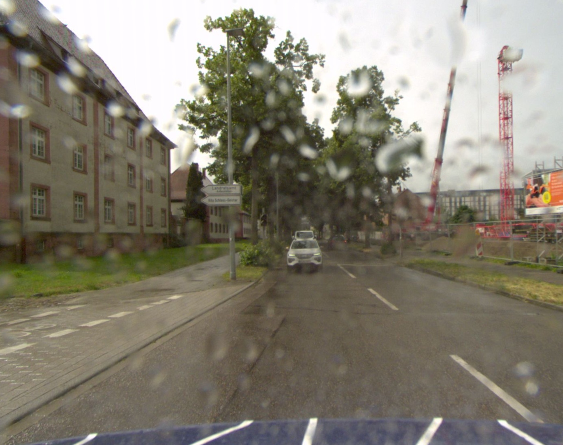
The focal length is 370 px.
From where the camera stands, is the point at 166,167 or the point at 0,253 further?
the point at 166,167

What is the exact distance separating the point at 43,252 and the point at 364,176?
70.6 feet

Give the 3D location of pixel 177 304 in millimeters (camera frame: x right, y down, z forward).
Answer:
(-2456, 1997, 9125)

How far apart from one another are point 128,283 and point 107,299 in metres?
2.46

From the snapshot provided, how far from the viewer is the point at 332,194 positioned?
5568cm

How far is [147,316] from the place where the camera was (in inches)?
306

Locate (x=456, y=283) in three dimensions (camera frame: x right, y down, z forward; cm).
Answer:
(615, 213, 1224)

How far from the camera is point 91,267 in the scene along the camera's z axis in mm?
16972

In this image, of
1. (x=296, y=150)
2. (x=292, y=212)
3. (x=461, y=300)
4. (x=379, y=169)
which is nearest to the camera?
(x=461, y=300)

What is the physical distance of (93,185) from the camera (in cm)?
2715

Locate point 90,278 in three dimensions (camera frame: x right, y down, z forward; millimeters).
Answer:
(-6773, 2032, 13898)

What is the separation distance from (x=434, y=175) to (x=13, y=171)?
7148 cm

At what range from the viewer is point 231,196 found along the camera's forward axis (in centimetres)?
1293

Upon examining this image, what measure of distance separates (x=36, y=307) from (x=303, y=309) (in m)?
6.53

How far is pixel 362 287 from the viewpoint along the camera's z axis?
36.8 feet

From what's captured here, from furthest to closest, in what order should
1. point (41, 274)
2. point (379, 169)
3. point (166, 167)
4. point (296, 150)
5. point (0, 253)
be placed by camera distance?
point (166, 167)
point (296, 150)
point (379, 169)
point (0, 253)
point (41, 274)

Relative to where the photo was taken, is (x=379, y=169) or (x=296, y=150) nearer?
(x=379, y=169)

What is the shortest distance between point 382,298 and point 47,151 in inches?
848

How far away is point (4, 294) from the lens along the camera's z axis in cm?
1070

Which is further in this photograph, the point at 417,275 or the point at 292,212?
the point at 292,212

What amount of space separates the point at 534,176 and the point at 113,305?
19.6 m

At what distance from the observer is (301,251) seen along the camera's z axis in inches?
637

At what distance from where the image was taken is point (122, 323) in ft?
23.8
